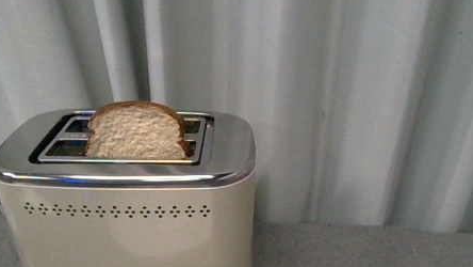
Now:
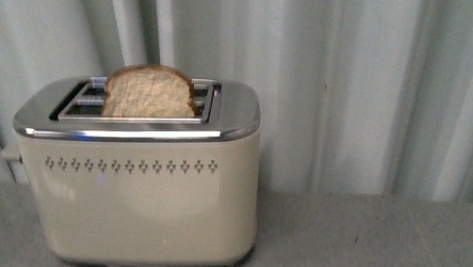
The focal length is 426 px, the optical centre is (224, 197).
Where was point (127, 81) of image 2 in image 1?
[112, 120]
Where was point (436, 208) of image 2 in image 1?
[439, 241]
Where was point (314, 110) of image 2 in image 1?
[312, 139]
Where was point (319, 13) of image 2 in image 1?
[316, 40]
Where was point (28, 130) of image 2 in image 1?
[6, 175]
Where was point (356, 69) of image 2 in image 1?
[355, 98]
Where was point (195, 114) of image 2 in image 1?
[186, 154]
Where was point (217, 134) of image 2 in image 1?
[210, 177]
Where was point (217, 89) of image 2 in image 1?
[210, 122]
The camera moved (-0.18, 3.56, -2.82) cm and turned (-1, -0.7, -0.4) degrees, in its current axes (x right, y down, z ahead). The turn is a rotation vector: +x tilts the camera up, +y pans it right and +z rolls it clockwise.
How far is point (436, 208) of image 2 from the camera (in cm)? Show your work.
In image 1: (439, 241)
Lens distortion: small
With the camera's turn undone = (439, 241) rotated by (1, 0.7, 0.4) degrees = (445, 235)
Parallax in y = 235 − 208 = 27 px
Pixels from centre = 235 − 197 = 38 px
Depth = (focal length × move down − pixels from centre × move ahead) ÷ parallax = (426 × 3.56 − 38 × (-2.82)) ÷ 27 = (1516.56 − (-107.16)) ÷ 27 = 1623.72 ÷ 27 = 60.1 cm
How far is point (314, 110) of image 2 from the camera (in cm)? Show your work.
In image 1: (312, 139)
Lens distortion: small
With the camera's turn undone = (312, 139) rotated by (1, 0.7, 0.4) degrees = (318, 132)
Parallax in y = 132 − 110 = 22 px
Pixels from centre = 132 − 197 = -65 px
Depth = (focal length × move down − pixels from centre × move ahead) ÷ parallax = (426 × 3.56 − (-65) × (-2.82)) ÷ 22 = (1516.56 − 183.3) ÷ 22 = 1333.26 ÷ 22 = 60.6 cm
